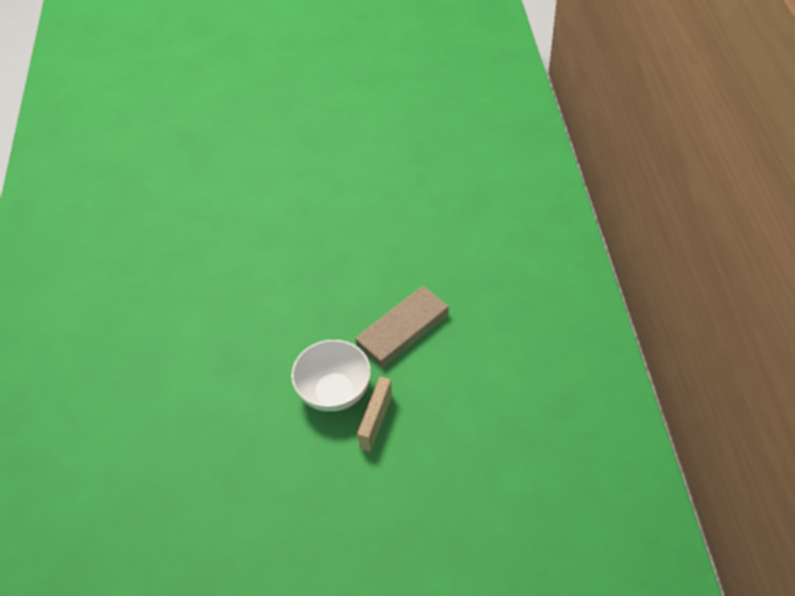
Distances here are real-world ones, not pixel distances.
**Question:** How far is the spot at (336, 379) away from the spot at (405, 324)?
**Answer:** 10 cm

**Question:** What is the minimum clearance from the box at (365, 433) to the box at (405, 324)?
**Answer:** 3 cm

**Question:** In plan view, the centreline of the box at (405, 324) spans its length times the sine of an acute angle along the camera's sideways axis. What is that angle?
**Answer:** 50°

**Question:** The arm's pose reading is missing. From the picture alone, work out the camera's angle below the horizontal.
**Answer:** 53°

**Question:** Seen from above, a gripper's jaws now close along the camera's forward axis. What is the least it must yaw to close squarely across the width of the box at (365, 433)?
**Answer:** 72°

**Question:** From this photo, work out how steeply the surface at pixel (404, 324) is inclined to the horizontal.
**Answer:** 0°

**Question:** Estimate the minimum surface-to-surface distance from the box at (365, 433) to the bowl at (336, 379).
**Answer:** 1 cm

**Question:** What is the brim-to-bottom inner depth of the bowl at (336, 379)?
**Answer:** 3 cm

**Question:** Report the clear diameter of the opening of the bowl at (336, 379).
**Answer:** 8 cm

